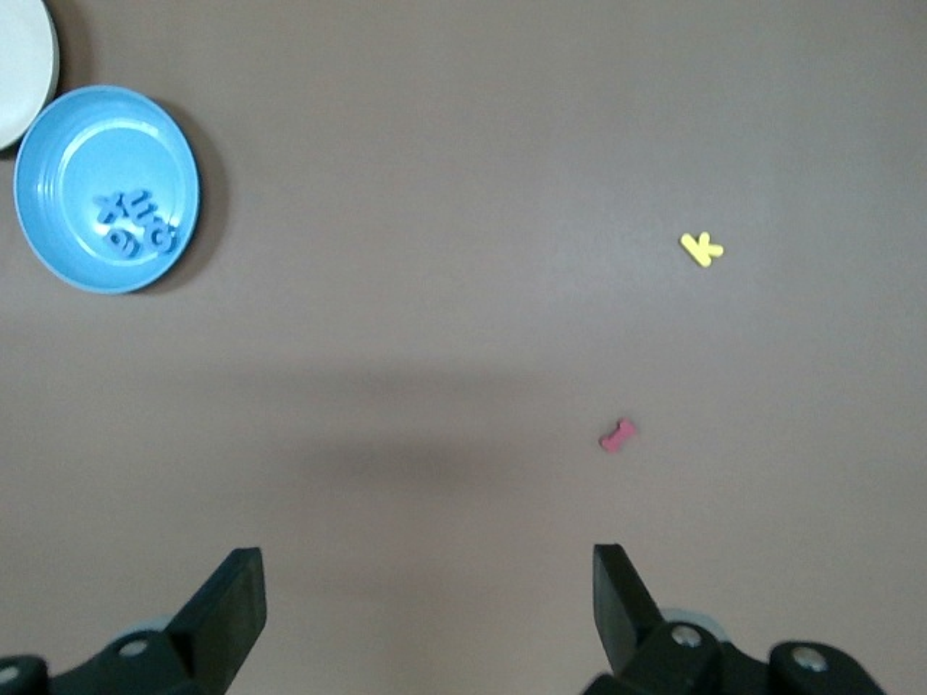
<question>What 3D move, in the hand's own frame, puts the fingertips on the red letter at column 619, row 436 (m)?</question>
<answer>0.15 meters right, 0.06 meters down, 0.34 meters forward</answer>
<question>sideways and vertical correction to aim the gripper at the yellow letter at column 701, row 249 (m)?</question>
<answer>0.22 meters right, 0.11 meters up</answer>
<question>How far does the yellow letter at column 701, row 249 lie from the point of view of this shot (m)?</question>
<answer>0.49 meters</answer>
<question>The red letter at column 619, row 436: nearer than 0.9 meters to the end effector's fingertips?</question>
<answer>yep</answer>
